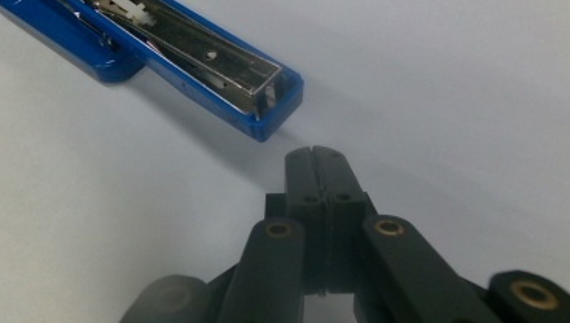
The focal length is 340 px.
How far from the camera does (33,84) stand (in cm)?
15.1

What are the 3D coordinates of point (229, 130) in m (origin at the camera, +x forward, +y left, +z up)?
(0.137, 0.023, 0.013)

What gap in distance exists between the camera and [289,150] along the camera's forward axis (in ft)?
0.433

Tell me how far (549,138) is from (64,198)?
0.620ft

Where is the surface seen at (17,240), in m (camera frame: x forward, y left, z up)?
(0.121, 0.098, -0.029)

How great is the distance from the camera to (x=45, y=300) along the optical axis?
0.368ft

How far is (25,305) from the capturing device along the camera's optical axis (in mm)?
112

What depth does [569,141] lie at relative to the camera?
129 mm

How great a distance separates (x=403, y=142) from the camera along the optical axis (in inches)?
5.18

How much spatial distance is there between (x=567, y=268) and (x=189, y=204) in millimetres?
130

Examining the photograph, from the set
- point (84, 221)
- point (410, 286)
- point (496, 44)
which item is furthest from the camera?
point (496, 44)

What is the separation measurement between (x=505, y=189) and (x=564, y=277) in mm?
32

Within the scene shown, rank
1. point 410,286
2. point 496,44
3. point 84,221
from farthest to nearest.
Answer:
point 496,44
point 84,221
point 410,286

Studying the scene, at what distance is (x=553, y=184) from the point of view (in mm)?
123

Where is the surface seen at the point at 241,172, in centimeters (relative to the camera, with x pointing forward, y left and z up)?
(12.9, 1.7, -0.4)

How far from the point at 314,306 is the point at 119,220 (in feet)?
0.250

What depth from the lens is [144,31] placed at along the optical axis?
0.120 m

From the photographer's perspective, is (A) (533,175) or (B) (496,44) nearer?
(A) (533,175)

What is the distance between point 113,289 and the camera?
0.113 meters

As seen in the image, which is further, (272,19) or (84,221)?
(272,19)

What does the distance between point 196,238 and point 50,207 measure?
59 millimetres

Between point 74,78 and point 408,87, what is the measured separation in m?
0.150

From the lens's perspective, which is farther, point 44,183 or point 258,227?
point 44,183
